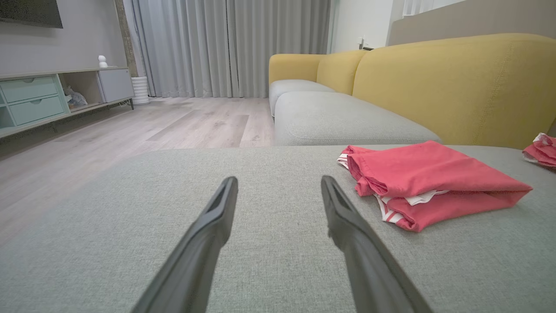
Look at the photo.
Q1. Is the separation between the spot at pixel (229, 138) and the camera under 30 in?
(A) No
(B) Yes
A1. (A)

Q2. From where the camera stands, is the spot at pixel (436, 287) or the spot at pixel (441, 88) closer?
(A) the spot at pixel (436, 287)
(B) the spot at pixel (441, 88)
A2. (A)

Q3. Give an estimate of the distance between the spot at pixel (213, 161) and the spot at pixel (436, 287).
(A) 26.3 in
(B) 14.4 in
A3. (B)

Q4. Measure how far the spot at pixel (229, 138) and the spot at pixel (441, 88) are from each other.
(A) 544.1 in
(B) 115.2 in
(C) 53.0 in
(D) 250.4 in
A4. (C)

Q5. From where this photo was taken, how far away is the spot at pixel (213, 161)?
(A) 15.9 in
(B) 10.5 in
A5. (A)

